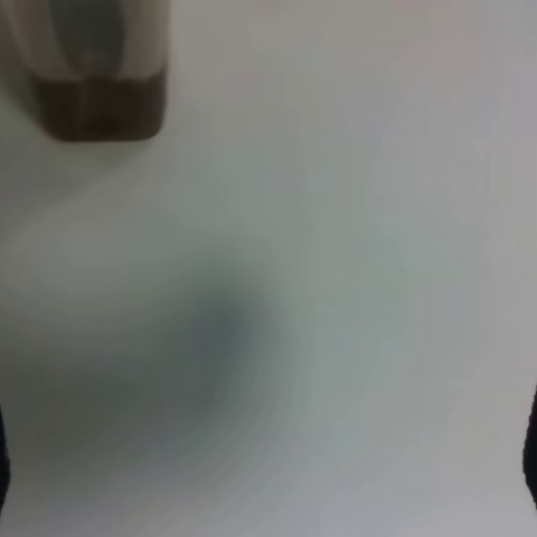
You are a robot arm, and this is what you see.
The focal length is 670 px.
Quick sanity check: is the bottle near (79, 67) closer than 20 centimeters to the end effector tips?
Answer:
yes
